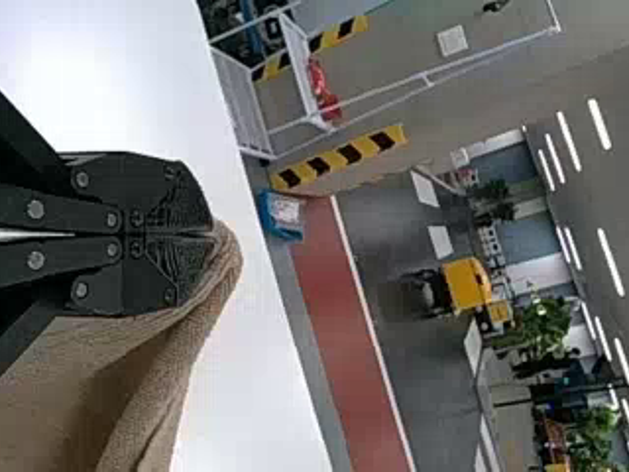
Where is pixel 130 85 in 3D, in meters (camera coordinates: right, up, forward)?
(-0.211, 0.175, 0.511)

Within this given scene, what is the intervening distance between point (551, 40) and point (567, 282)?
9055 millimetres

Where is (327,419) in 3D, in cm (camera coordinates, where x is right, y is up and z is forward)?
(7.2, -96.4, 223.1)

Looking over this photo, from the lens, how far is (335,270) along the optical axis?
296.3 cm

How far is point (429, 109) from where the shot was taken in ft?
6.739

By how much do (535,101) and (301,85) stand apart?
120.5 cm

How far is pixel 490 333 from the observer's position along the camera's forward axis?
8.197m

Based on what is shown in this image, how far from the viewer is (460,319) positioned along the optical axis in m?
6.711

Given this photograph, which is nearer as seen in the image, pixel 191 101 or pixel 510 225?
pixel 191 101

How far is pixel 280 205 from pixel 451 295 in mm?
3112

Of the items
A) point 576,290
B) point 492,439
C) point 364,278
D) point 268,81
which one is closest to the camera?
point 268,81

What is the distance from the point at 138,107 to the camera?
51.4 cm

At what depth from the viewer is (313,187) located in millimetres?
2748

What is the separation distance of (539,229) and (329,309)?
8.287 metres

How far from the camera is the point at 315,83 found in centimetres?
206.2

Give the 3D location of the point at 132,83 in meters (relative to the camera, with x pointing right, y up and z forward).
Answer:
(-0.211, 0.179, 0.517)

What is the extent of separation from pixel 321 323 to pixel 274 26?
1.735 metres

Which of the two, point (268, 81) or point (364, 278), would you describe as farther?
point (364, 278)

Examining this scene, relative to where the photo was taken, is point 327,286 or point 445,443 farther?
point 445,443

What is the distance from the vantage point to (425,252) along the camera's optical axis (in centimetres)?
583.4

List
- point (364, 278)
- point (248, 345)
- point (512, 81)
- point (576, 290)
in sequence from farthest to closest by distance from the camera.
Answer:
point (576, 290) → point (364, 278) → point (512, 81) → point (248, 345)

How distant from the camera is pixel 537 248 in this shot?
367.95 inches

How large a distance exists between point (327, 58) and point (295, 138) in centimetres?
46.2
